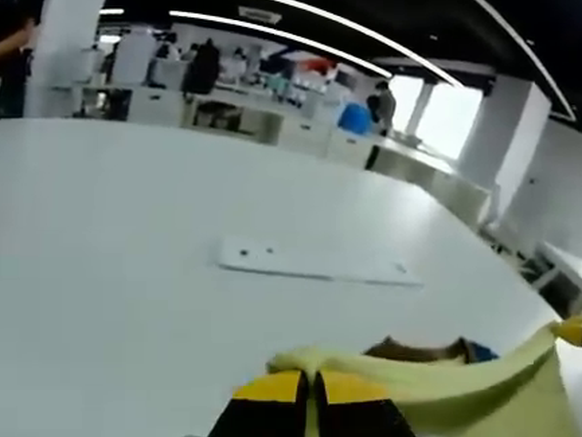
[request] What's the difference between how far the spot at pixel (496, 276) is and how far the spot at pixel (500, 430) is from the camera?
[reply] Approx. 36.6 cm
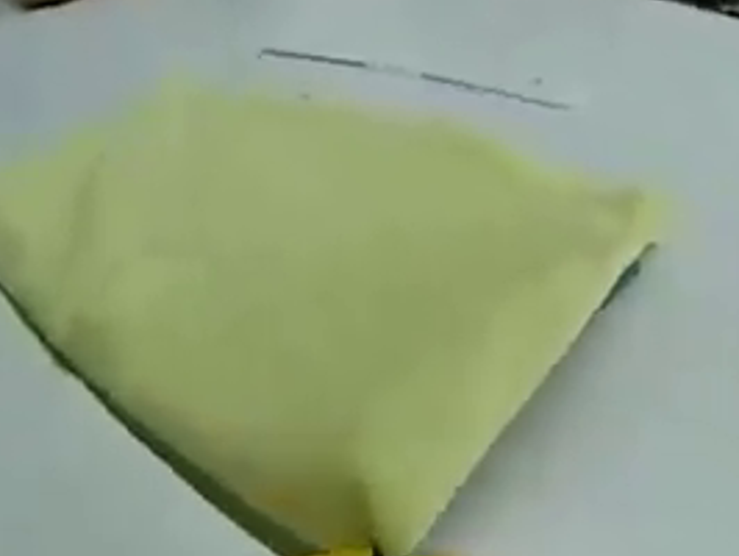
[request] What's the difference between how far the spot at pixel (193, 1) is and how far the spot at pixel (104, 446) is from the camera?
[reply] Approx. 67.0 cm
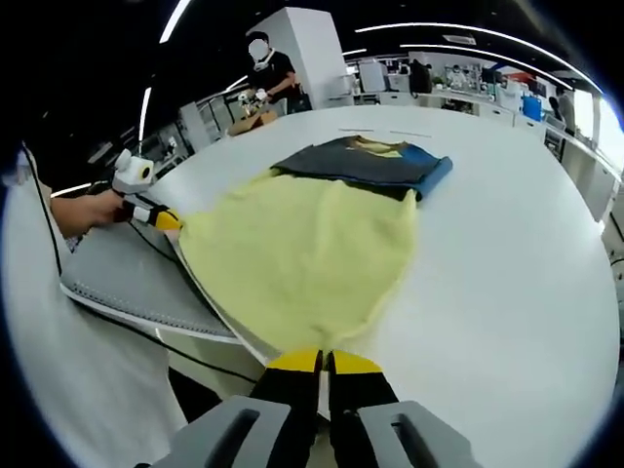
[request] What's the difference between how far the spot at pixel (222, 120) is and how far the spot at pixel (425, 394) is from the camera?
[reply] Approx. 451.9 cm
